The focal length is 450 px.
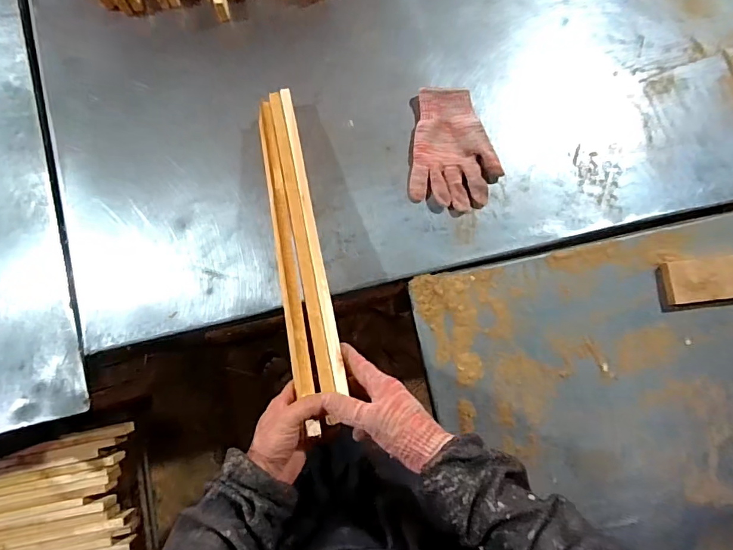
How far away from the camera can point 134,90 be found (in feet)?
2.417

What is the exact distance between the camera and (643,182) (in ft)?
2.461

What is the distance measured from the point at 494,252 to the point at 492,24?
0.400 metres

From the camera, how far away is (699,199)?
74.4 centimetres

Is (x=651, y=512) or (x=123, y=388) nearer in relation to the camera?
(x=651, y=512)

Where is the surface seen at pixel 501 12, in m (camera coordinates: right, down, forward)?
(0.231, -0.453, 0.787)

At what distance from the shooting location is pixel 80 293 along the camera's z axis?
0.680 meters

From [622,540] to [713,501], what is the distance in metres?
0.161

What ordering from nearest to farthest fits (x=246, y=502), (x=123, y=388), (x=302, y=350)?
(x=246, y=502), (x=302, y=350), (x=123, y=388)

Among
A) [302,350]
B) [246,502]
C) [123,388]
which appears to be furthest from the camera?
[123,388]

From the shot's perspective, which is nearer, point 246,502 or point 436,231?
point 246,502

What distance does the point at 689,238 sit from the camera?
30.91 inches

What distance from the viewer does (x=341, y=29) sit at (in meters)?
0.775

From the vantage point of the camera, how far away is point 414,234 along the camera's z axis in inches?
28.27

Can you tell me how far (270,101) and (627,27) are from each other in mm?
635

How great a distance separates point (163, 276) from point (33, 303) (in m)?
0.194

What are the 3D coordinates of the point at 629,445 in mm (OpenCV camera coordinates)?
(414, 270, 729)

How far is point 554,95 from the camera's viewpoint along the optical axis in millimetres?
768

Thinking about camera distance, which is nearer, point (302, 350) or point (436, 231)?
point (302, 350)

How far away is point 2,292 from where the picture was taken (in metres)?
0.666

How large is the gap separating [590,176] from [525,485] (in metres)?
0.511

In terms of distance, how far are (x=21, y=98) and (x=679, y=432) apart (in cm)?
118.5

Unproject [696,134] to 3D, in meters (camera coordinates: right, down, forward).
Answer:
(0.551, -0.236, 0.778)
